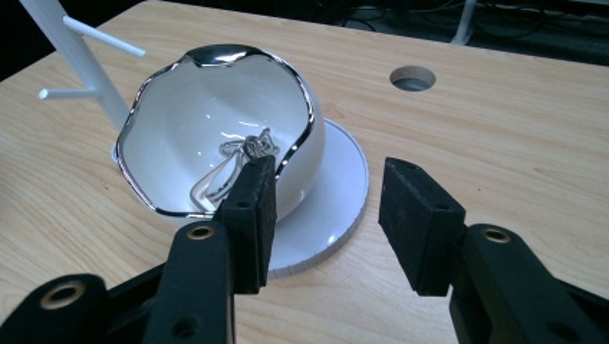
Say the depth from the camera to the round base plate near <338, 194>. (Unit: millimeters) 246 millimetres
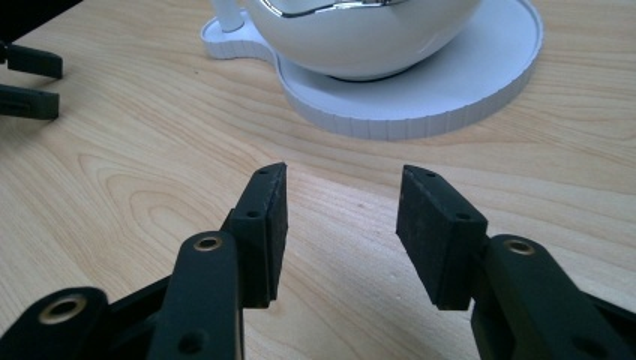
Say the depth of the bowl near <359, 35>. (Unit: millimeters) 144 millimetres
